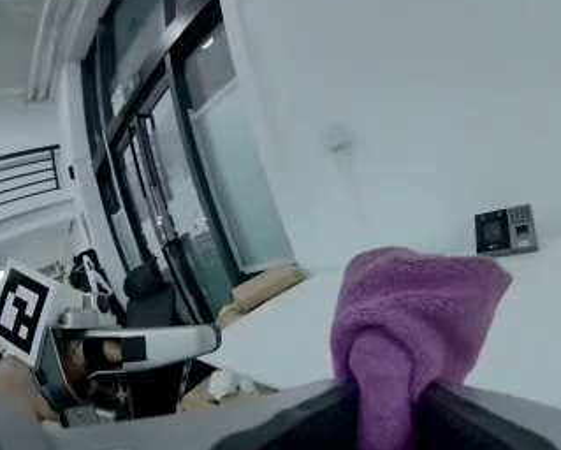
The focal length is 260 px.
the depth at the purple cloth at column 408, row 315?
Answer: 9.1 centimeters
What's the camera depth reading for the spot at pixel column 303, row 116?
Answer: 106.2 centimeters
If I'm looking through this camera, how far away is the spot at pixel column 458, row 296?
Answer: 8.9 centimeters
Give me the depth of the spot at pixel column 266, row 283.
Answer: 114.6 centimeters
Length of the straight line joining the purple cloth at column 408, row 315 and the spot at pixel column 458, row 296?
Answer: 2.4 centimeters
